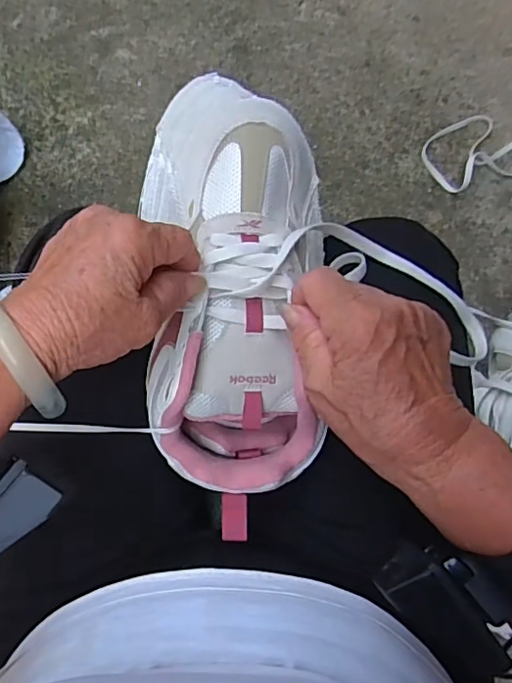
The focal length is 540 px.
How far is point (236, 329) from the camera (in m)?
0.30
